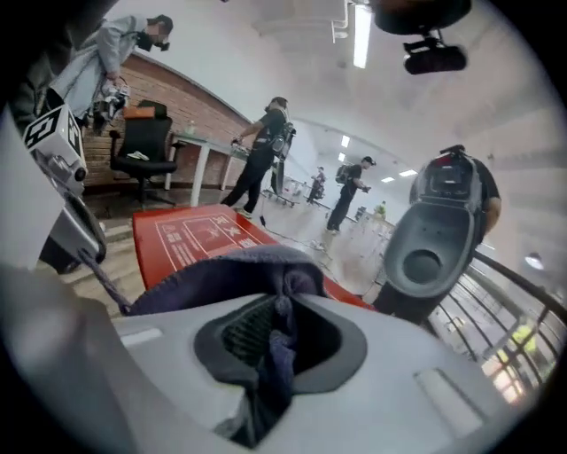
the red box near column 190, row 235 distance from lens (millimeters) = 171
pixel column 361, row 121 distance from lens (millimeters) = 2289
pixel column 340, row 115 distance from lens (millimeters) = 2402
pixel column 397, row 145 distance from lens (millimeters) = 2164
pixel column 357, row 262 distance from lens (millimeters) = 1895
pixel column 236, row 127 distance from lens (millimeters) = 2071
